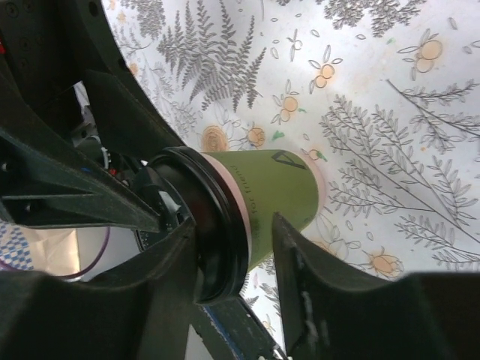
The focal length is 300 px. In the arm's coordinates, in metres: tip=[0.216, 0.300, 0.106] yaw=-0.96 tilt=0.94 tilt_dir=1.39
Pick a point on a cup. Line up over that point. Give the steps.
Cup: at (277, 187)
Going straight down, the gripper lands at: (281, 204)
Gap right in the image ≈ -0.001 m
Gap up in the image ≈ 0.011 m
Image right, in the arm's axes = (cos(yaw), sin(yaw)) = (cos(-0.96), sin(-0.96)) = (0.574, -0.819)
Image up, in the arm's axes = (-sin(yaw), cos(yaw)) = (0.819, 0.574)
Move = gap right × image right + gap up × image up = -0.001 × (0.574, -0.819) + 0.011 × (0.819, 0.574) = (0.008, 0.007) m
Goal = tip + move = (0.216, 0.300) + (0.008, 0.007) = (0.224, 0.307) m
Length of the move = √(0.008² + 0.007²) = 0.011 m
Lined up before the move (within 0.02 m)? 0.011 < 0.02, so yes
